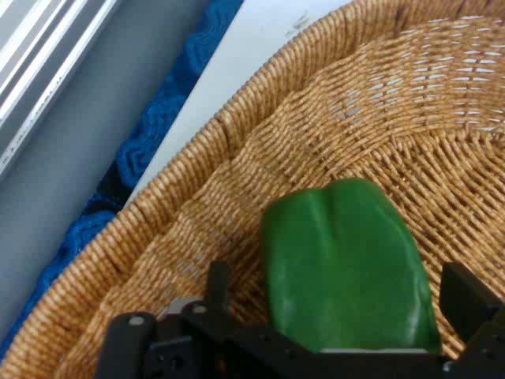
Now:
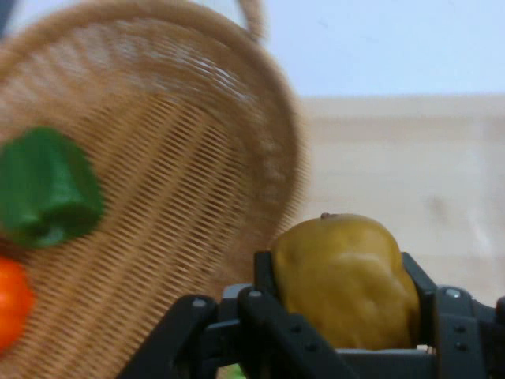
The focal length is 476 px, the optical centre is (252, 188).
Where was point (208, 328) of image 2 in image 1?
on the gripper
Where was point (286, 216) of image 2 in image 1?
out of view
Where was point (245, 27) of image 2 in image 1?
out of view
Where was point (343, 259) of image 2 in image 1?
out of view
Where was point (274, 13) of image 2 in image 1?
out of view
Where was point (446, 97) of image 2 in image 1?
out of view
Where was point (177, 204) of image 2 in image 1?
out of view
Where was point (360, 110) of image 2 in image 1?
out of view
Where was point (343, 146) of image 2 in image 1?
out of view
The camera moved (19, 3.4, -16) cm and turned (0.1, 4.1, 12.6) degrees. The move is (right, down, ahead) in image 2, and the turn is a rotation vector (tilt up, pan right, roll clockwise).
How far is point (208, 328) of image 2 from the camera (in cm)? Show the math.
Same point in image 1: it moves with the camera, so can't triangulate
Depth ~ 12.7 cm
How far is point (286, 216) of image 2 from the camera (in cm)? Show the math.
Same point in image 1: out of view, so can't triangulate
Depth ~ 31.6 cm
